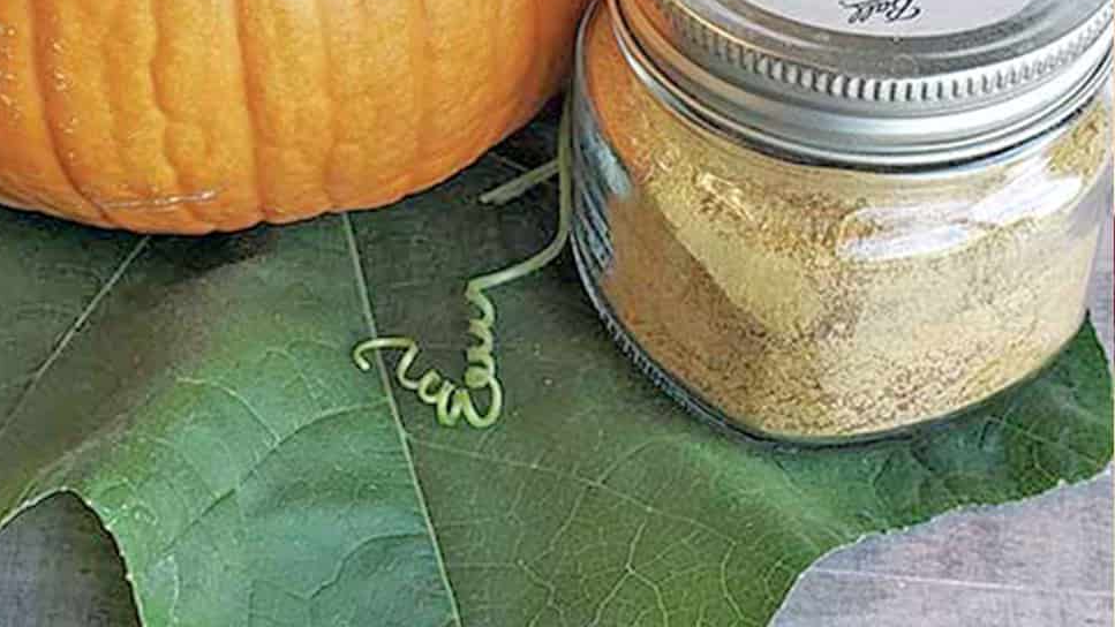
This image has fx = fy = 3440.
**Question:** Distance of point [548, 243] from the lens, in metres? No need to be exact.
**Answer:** Approximately 0.72 metres.

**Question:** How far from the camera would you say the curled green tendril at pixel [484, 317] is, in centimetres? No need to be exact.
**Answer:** Approximately 69 centimetres.

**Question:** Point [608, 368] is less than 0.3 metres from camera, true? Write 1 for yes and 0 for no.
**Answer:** 0

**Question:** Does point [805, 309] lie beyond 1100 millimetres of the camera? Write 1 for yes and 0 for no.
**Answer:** 0

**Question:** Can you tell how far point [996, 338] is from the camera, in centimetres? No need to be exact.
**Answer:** Approximately 66 centimetres.

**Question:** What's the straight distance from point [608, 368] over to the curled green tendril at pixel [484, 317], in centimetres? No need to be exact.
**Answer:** Approximately 3 centimetres.

